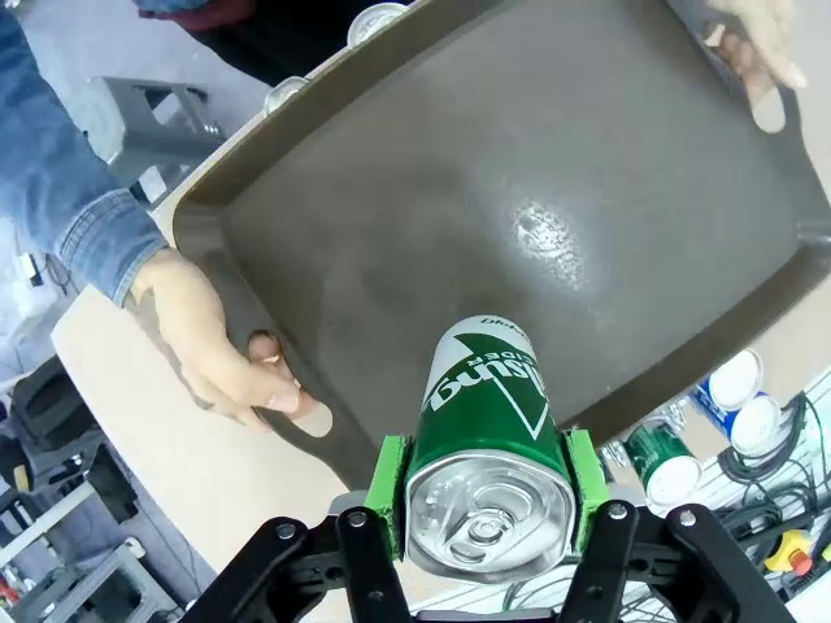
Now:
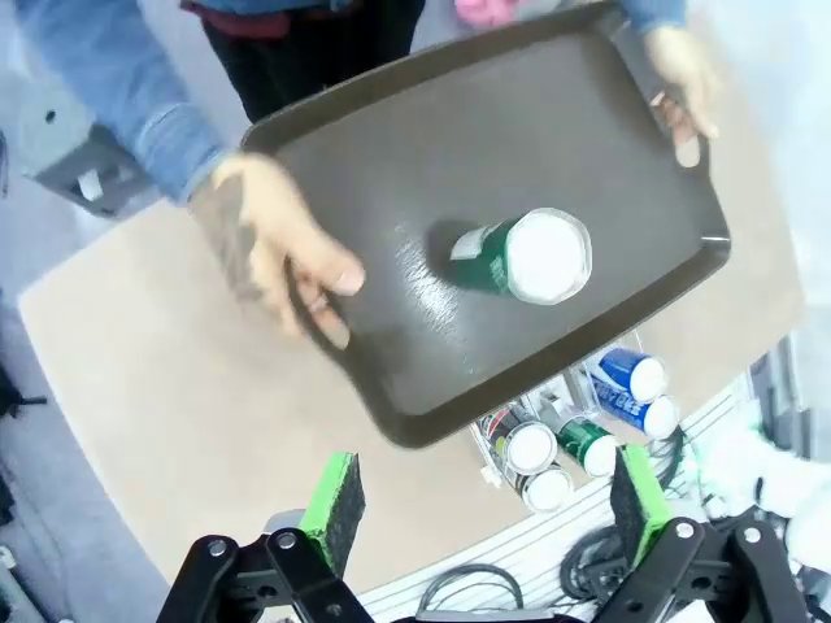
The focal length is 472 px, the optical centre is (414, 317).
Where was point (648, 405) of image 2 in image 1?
[736, 412]
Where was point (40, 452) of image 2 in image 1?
hidden
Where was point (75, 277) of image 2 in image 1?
[92, 311]
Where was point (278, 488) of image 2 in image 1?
[318, 502]
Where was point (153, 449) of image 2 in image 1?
[194, 469]
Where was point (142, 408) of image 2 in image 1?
[175, 430]
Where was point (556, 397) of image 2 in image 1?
hidden
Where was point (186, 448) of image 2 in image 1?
[222, 466]
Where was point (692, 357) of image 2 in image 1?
[807, 315]
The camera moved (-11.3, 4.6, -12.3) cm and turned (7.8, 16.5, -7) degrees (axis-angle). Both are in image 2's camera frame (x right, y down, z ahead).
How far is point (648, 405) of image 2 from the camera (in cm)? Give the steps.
Match in image 1: (736, 412)
Lens distortion: too large to triangulate
Depth ≈ 47.5 cm
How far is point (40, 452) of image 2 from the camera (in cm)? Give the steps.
Match in image 1: hidden, so can't triangulate
Depth ≈ 131.2 cm
